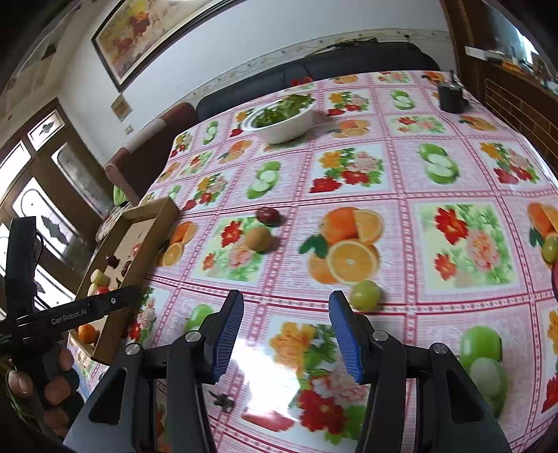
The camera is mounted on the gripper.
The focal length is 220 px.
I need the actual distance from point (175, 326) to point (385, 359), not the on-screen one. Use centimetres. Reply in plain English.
Best guess: 21.5cm.
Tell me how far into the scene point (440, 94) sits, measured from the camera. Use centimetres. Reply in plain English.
25.9cm, roughly.
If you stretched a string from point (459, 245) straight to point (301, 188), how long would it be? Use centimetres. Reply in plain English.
I'd say 19.5cm.
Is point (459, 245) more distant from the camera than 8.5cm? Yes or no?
Yes.
